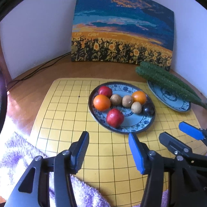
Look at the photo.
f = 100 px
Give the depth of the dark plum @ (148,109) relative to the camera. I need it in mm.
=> 183
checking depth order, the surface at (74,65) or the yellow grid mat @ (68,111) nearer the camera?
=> yellow grid mat @ (68,111)
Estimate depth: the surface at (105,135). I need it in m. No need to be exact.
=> 0.17
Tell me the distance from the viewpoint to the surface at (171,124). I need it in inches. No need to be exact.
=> 8
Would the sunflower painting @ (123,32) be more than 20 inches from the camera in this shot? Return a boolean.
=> False
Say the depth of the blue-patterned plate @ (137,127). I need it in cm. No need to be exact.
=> 18
